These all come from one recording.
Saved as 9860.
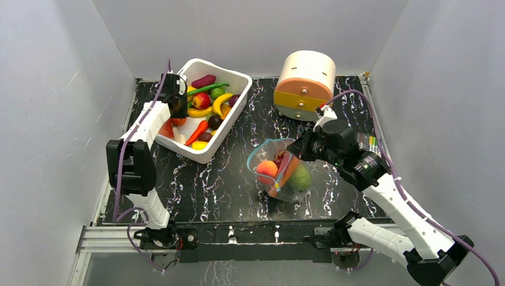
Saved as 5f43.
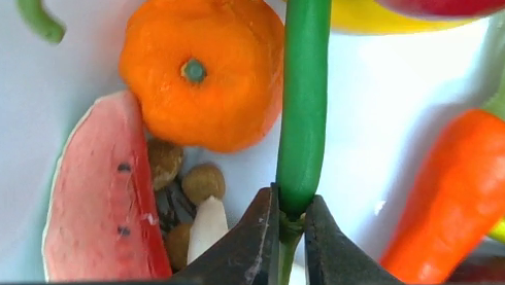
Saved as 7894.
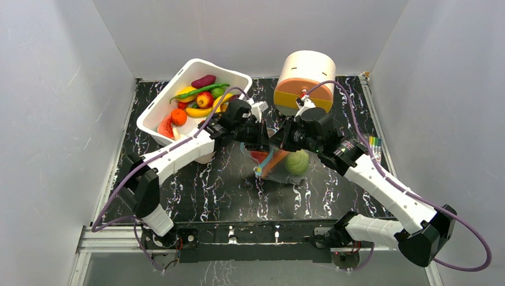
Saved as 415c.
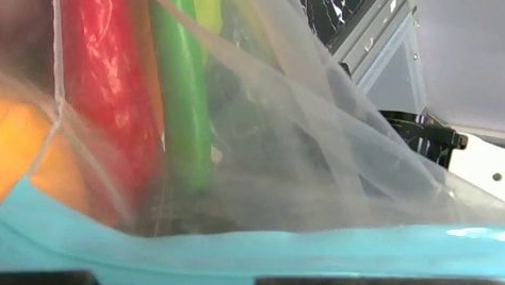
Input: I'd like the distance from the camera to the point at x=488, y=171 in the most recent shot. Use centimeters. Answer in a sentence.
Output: The image puts the point at x=488, y=171 in the most recent shot at a depth of 41.9 cm.
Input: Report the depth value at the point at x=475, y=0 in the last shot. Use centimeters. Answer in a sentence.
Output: The point at x=475, y=0 in the last shot appears at a camera distance of 63.0 cm.
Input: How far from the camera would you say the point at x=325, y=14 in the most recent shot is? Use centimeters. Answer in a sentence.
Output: The point at x=325, y=14 in the most recent shot is at a depth of 50.9 cm.
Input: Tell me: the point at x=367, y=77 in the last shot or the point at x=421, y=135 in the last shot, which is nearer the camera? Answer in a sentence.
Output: From the camera's viewpoint, the closer of the point at x=367, y=77 in the last shot and the point at x=421, y=135 in the last shot is the point at x=421, y=135 in the last shot.
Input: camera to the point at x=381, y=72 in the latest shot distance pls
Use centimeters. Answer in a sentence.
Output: The point at x=381, y=72 in the latest shot has a depth from the camera of 63.7 cm.
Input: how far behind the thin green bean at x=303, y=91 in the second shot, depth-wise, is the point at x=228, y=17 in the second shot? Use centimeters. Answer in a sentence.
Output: The point at x=228, y=17 in the second shot is more remote from the camera than the thin green bean at x=303, y=91 in the second shot by 2.8 cm.
